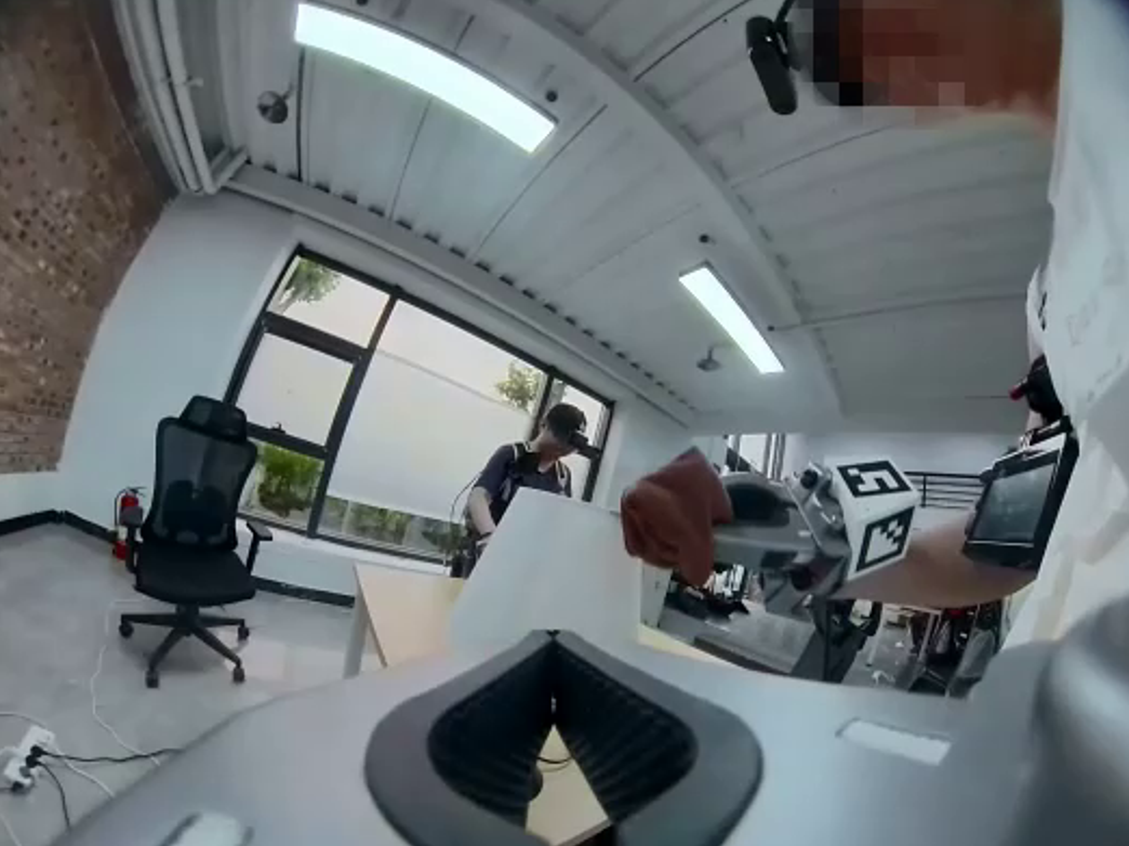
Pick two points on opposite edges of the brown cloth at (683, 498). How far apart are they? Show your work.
Actual span ≈ 8.9 cm
Edges: (651, 564), (704, 458)
Apparent span = √((704 − 651)² + (564 − 458)²) = 119 px
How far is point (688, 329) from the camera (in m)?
2.564
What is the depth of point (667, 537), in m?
0.218
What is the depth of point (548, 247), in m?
2.103
